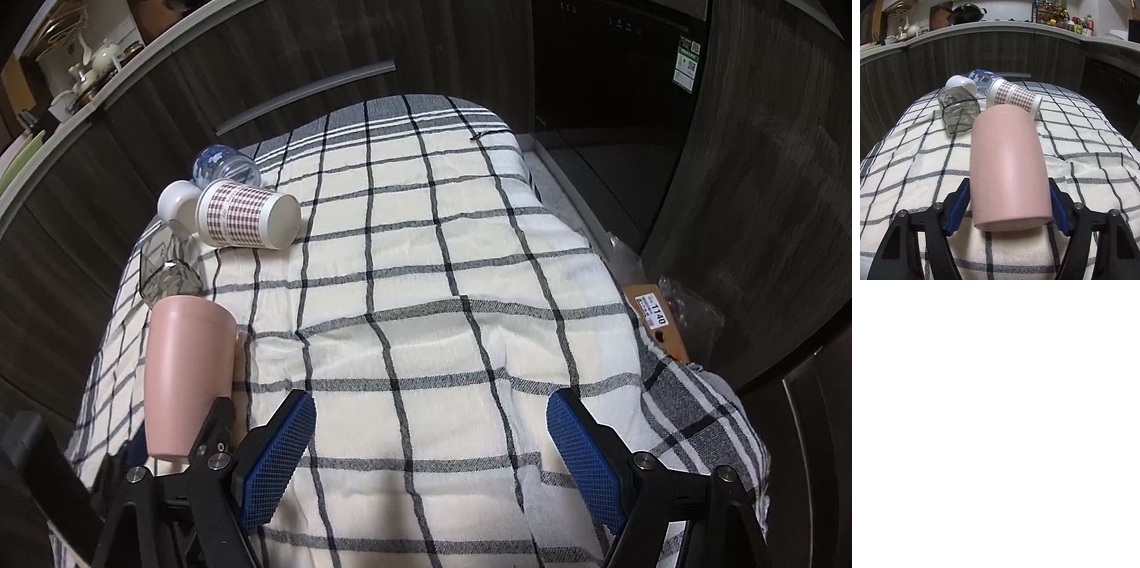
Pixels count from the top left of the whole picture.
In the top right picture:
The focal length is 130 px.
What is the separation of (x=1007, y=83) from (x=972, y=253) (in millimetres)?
261

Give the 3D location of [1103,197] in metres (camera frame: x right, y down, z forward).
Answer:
(0.129, 0.071, 0.117)

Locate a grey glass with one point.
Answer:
[960, 114]

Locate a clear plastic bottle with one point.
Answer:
(983, 77)

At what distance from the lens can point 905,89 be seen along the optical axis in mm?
814

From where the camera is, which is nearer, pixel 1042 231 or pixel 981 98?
pixel 1042 231

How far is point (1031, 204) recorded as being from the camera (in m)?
0.07

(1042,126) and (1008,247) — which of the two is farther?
(1042,126)

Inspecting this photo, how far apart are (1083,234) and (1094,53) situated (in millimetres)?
1019

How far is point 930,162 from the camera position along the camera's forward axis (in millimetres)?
170

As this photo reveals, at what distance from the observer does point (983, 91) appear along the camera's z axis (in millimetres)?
316

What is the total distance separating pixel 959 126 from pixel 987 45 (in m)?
0.81

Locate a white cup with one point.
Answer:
[962,84]

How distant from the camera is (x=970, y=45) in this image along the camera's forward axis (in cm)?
73.0

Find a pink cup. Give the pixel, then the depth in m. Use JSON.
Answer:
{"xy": [1009, 165], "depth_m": 0.089}

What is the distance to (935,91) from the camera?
1.416ft

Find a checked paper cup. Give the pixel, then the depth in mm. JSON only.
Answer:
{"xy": [1014, 97], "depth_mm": 227}

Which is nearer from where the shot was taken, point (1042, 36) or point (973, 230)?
point (973, 230)

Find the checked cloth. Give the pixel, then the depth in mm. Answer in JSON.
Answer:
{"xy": [901, 172], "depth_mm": 151}

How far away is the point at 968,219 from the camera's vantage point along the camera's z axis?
0.11 meters

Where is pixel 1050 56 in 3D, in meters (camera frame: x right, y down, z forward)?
(0.346, -0.604, 0.764)

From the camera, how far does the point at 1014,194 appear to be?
76 mm

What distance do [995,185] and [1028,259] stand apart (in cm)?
7.8
